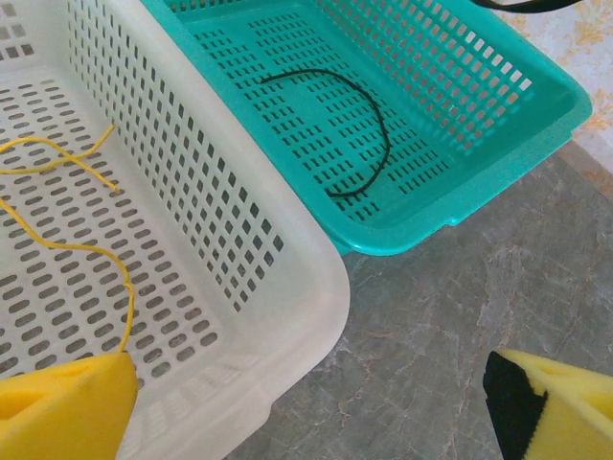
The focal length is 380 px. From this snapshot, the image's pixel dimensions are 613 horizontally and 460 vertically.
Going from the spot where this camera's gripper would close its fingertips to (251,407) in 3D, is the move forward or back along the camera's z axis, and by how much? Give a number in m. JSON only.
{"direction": "forward", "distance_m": 0.035}

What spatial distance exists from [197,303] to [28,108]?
20.2 centimetres

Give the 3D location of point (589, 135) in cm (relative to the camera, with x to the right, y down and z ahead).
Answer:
(34.0, -11.3, 44.1)

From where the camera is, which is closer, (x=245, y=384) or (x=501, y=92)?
(x=245, y=384)

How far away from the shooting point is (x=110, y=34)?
23.4 cm

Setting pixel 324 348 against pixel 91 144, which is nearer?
pixel 324 348

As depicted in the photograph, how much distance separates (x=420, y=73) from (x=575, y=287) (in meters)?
0.241

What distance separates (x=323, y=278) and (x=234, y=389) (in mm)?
56

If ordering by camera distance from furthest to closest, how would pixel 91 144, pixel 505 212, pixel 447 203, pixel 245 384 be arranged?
1. pixel 505 212
2. pixel 91 144
3. pixel 447 203
4. pixel 245 384

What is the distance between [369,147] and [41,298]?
27.7cm

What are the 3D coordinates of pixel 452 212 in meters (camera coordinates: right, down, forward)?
(0.078, -0.010, 0.193)

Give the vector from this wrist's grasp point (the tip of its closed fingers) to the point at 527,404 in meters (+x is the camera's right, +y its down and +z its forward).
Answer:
(0.044, 0.000, -0.018)

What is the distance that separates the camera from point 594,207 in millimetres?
387

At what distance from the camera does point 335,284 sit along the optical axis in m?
0.158

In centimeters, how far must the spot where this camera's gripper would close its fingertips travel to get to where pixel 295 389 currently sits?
15.5

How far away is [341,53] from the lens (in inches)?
16.16

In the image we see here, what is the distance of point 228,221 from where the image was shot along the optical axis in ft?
0.676

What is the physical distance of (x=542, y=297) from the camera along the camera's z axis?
315 millimetres

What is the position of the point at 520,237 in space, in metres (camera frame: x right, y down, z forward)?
(0.200, 0.006, 0.343)

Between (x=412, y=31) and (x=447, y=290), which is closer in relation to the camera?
(x=447, y=290)

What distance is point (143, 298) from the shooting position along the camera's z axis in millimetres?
234

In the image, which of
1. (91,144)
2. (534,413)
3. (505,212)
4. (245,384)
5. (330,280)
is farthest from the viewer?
(505,212)

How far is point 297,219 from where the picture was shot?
0.557ft

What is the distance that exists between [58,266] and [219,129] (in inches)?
5.47

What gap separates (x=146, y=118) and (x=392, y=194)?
7.96 inches

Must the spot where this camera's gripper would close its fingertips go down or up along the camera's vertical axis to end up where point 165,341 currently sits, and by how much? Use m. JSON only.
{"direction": "down", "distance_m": 0.032}

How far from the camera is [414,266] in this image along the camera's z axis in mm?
300
